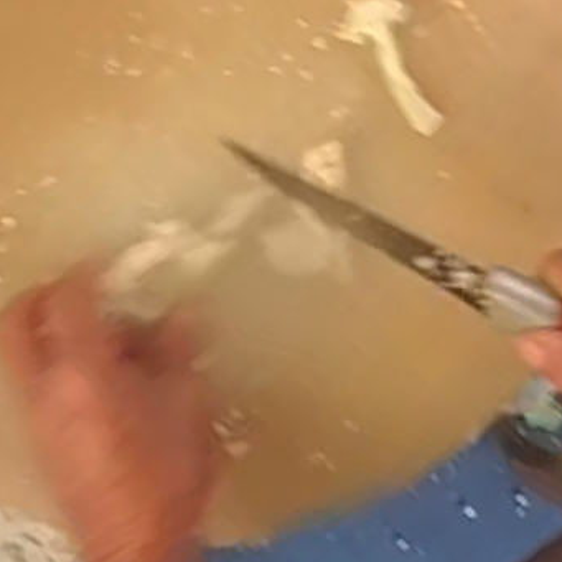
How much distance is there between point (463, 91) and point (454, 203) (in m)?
0.057

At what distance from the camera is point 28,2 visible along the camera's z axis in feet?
1.525

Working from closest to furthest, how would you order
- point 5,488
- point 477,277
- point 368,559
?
point 477,277 → point 5,488 → point 368,559

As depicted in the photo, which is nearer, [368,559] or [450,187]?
[450,187]

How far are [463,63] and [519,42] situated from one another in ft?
0.097

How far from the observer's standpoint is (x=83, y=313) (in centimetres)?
41.1

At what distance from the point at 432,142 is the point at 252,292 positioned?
0.113 metres

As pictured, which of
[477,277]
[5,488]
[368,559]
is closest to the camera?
[477,277]

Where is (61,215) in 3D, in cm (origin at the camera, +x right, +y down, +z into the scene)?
(-10.5, -3.1, 46.3)

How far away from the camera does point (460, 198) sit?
0.472 meters

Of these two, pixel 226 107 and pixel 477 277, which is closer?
pixel 477 277

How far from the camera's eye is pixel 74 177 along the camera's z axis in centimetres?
46.5

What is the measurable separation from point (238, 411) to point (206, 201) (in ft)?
0.324

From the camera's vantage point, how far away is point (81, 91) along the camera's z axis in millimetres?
467

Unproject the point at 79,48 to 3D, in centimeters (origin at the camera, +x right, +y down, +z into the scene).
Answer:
(-9.9, -11.4, 46.7)

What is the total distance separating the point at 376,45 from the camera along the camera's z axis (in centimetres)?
47.1

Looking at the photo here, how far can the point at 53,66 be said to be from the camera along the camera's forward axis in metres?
0.466

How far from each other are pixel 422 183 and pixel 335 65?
0.072 m

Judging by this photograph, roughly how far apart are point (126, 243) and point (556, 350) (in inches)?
7.91

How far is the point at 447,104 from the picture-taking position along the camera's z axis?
479mm

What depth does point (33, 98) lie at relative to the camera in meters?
0.465

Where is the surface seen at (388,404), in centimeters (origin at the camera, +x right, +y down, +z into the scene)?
(4.8, 5.5, 46.1)
